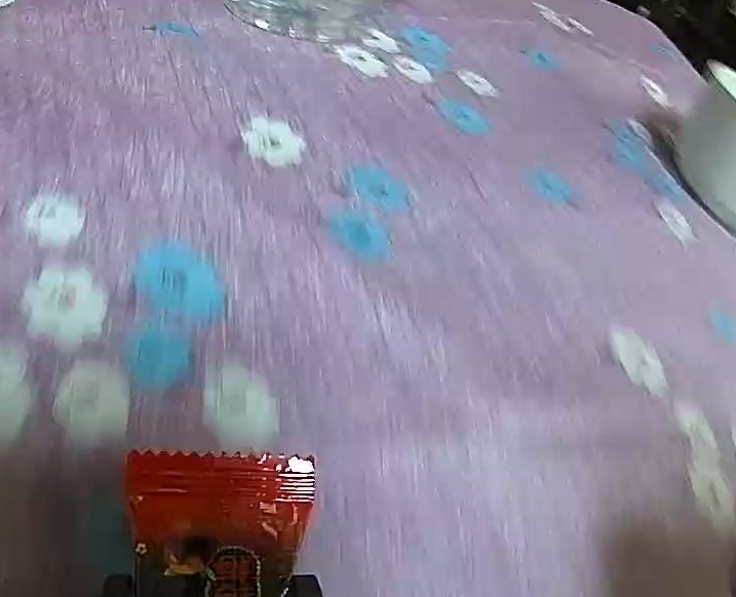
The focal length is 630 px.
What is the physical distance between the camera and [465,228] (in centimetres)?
22.1

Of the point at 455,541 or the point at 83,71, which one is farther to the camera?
the point at 83,71

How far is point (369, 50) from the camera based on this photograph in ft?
0.979

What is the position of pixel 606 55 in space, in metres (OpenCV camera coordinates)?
(0.175, -0.175, 0.404)

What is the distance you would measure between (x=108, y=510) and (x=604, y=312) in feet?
0.579

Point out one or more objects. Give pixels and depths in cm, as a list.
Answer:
- purple flowered tablecloth (447, 395): 17.0 cm

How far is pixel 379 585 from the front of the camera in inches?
5.09

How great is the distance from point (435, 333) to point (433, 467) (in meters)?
0.043

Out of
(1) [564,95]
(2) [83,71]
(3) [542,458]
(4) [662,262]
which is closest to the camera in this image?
(3) [542,458]

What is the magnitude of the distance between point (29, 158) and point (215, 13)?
0.144 metres

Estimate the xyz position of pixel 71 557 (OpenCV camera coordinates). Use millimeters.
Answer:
(-59, 52, 110)

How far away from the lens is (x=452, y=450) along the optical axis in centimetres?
15.9

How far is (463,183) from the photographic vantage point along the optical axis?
0.790 ft

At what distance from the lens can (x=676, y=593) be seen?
6.05 inches

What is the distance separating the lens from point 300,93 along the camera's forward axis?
0.250m

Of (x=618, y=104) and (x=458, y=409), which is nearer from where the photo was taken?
(x=458, y=409)

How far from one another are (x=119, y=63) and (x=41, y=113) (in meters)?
0.048

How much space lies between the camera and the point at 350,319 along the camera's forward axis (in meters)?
0.177
